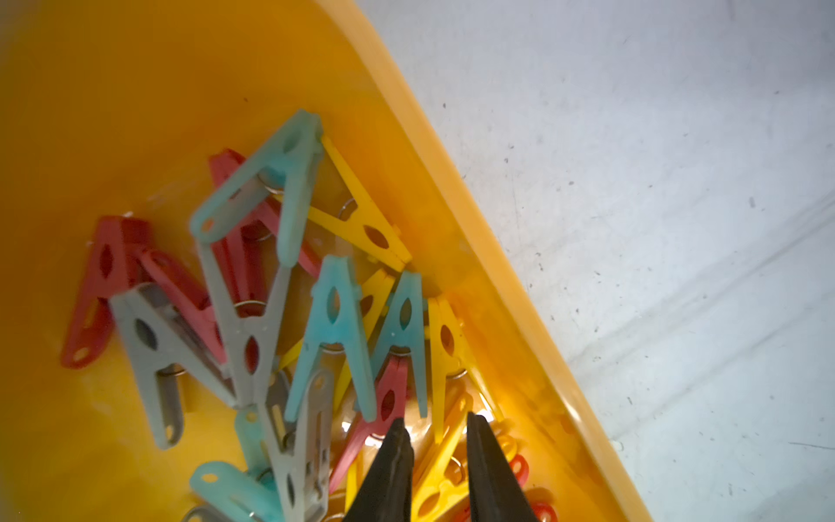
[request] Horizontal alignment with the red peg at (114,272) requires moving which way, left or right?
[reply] The red peg at (114,272)? left.
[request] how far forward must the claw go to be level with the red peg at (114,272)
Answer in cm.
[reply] About 3.1 cm, forward only.
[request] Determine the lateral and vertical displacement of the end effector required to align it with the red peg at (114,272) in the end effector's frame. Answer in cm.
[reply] It's 11.4 cm left and 3.7 cm up in the gripper's frame.
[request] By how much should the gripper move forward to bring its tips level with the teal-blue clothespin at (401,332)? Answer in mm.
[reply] Around 32 mm forward.
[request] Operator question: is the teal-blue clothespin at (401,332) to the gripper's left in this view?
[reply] yes
